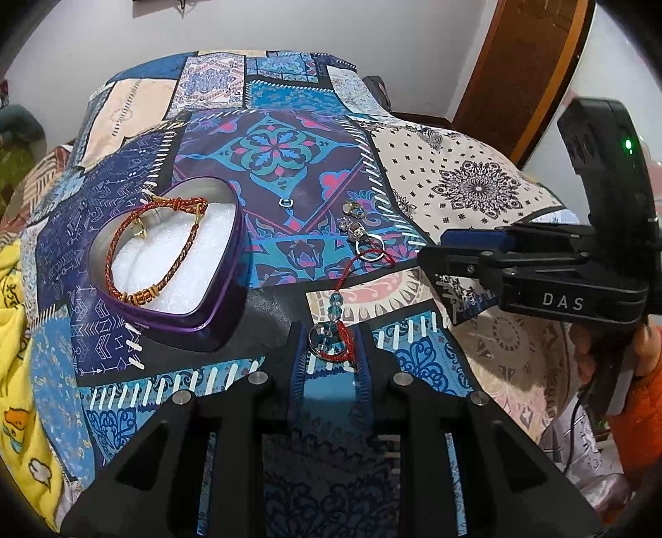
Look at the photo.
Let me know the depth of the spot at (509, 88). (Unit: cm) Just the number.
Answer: 114
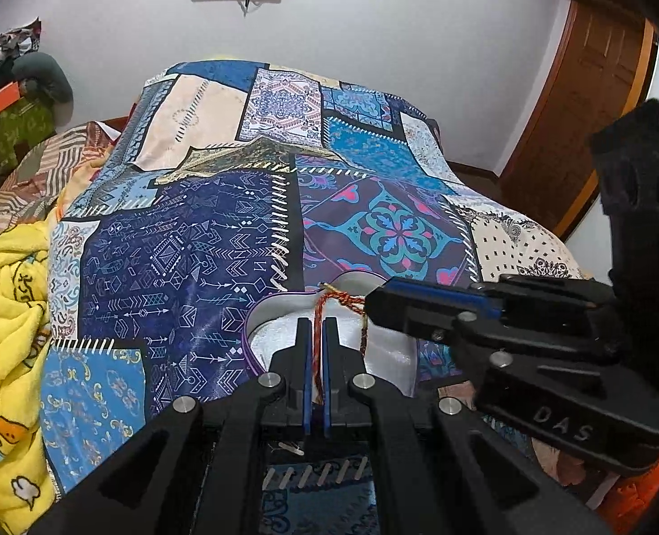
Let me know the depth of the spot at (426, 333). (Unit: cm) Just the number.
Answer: 10
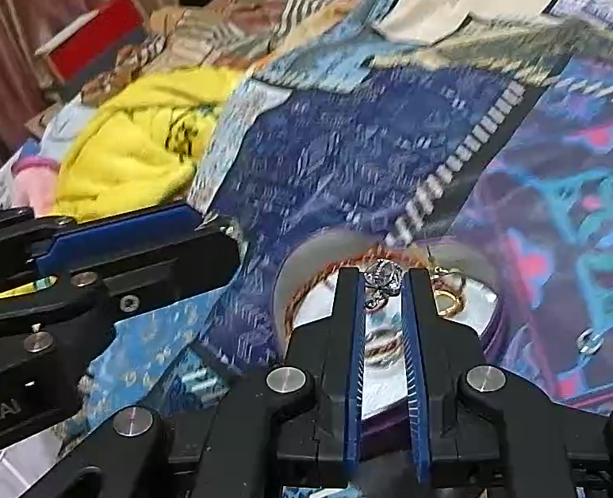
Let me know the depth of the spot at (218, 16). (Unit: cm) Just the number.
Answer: 93
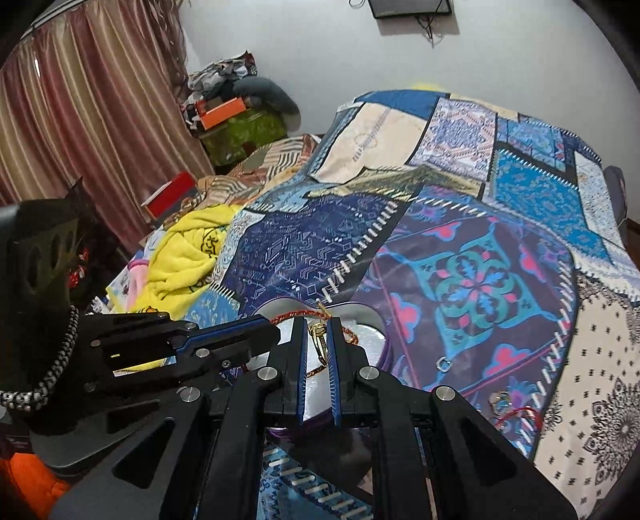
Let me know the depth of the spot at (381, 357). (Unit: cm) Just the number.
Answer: 13
